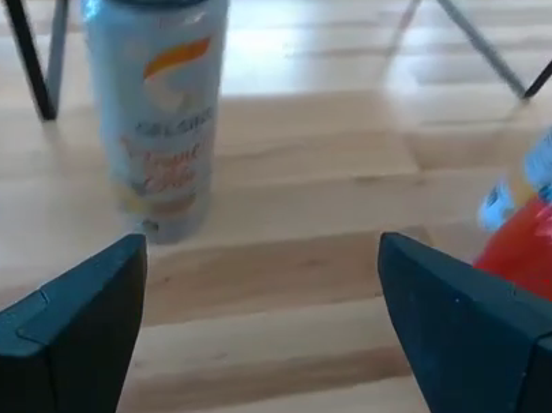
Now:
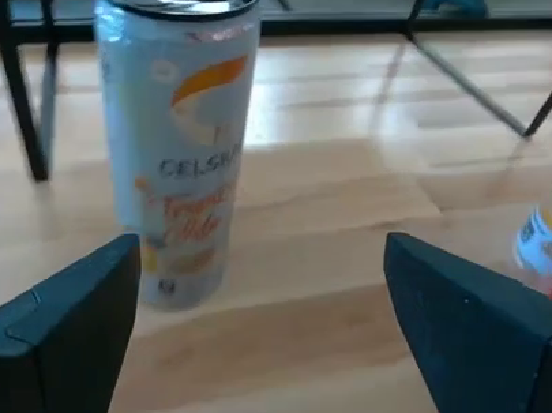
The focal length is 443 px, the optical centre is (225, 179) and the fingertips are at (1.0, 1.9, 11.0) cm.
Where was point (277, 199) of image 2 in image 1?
[257, 150]
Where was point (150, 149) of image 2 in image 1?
[128, 113]
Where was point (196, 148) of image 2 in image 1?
[167, 114]
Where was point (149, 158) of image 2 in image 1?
[127, 121]
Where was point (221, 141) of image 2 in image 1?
[191, 108]
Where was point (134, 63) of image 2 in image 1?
[110, 42]
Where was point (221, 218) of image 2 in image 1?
[196, 171]
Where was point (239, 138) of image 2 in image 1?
[211, 103]
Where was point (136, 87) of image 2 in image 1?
[113, 63]
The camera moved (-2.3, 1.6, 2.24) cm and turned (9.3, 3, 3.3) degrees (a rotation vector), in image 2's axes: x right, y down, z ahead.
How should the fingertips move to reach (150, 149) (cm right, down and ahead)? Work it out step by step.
Match in image 1: (128, 113)
Lens distortion: small
With the camera's turn undone = (128, 113) rotated by (-9.3, -3, -3.3) degrees = (103, 191)
Parallax in x = 103 - 150 = -47 px
Pixels from centre = 103 - 225 = -122 px
Depth = (focal length * move right - pixels from centre * move ahead) / parallax = (443 * (-2.3) - (-122) * 2.24) / (-47) = (-1018.9 - (-273.28)) / (-47) = -745.62 / (-47) = 15.9 cm
Right of the camera = (x - centre x) * depth / focal length = (150 - 225) * 15.9 / 443 = -2.7 cm
Down from the camera = (y - centre y) * depth / focal length = (149 - 179) * 15.9 / 443 = -1.1 cm
Offset = (right, down, depth) - fingertips = (-2.7, -1.1, 15.9) - (1.0, 1.9, 11.0) = (-3.7, -3.0, 4.9) cm
Would closing now pinch that exact spot? no
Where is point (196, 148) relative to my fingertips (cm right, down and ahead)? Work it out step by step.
Match in image 1: (167, 114)
Lens distortion: small
With the camera's turn undone = (167, 114) rotated by (-9.3, -3, -3.3) degrees = (142, 190)
Parallax in x = 142 - 196 = -54 px
Pixels from centre = 142 - 225 = -83 px
Depth = (focal length * move right - pixels from centre * move ahead) / parallax = (443 * (-2.3) - (-83) * 2.24) / (-54) = (-1018.9 - (-185.92)) / (-54) = -832.98 / (-54) = 15.4 cm
Right of the camera = (x - centre x) * depth / focal length = (196 - 225) * 15.4 / 443 = -1.0 cm
Down from the camera = (y - centre y) * depth / focal length = (148 - 179) * 15.4 / 443 = -1.1 cm
Offset = (right, down, depth) - fingertips = (-1.0, -1.1, 15.4) - (1.0, 1.9, 11.0) = (-2.0, -3.0, 4.4) cm
Would closing now pinch that exact spot? no
